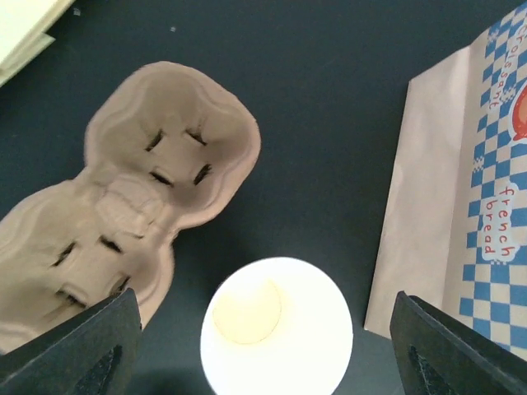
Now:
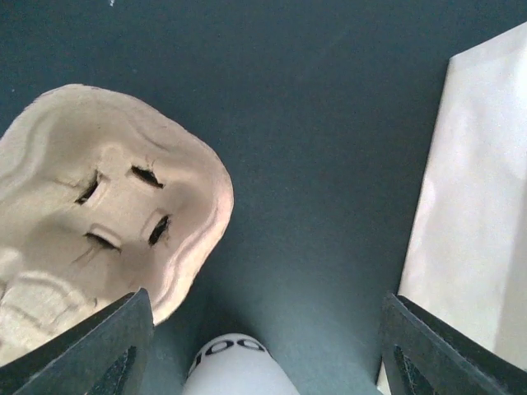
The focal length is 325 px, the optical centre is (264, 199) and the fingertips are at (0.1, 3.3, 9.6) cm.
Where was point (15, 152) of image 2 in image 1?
[125, 98]
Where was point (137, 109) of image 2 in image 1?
[203, 79]
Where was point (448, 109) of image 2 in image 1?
[408, 114]
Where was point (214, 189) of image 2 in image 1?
[249, 131]
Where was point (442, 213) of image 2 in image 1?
[408, 185]
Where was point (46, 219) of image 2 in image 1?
[127, 156]
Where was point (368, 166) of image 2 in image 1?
[352, 153]
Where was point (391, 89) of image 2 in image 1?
[368, 100]
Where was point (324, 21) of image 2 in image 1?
[319, 51]
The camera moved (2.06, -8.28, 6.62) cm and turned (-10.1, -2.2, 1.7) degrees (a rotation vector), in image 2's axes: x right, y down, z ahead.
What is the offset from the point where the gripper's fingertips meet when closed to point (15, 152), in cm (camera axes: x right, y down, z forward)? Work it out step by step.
In image 1: (125, 98)
Lens distortion: small
Corrected for the turn = (125, 98) rotated by (10.1, 2.2, -1.7) degrees = (126, 38)
Disparity in y = 38 - 152 = -114 px
Pixels from centre = 38 - 199 = -161 px
Depth = (focal length · move down - pixels from centre · move ahead) / disparity = (325 · (-8.28) - (-161) · 6.62) / (-114) = (-2691 - (-1065.82)) / (-114) = -1625.18 / (-114) = 14.3 cm
Right of the camera ≈ -11.2 cm
Down from the camera ≈ -2.1 cm
From the fingertips = (right, down, depth) - fingertips = (-11.2, -2.1, 14.3) - (0.1, 3.3, 9.6) = (-11.3, -5.4, 4.7) cm
Between the fingers? no
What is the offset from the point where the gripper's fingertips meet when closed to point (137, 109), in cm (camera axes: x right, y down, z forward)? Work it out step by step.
In image 1: (203, 79)
Lens distortion: small
Corrected for the turn = (203, 79) rotated by (10.1, 2.2, -1.7) degrees = (206, 12)
Disparity in y = 12 - 109 = -97 px
Pixels from centre = 12 - 199 = -187 px
Depth = (focal length · move down - pixels from centre · move ahead) / disparity = (325 · (-8.28) - (-187) · 6.62) / (-97) = (-2691 - (-1237.94)) / (-97) = -1453.06 / (-97) = 15.0 cm
Right of the camera = (x - centre x) · depth / focal length = (137 - 264) · 15.0 / 325 = -5.9 cm
Down from the camera = (y - centre y) · depth / focal length = (109 - 199) · 15.0 / 325 = -4.2 cm
From the fingertips = (right, down, depth) - fingertips = (-5.9, -4.2, 15.0) - (0.1, 3.3, 9.6) = (-6.0, -7.5, 5.4) cm
Between the fingers? no
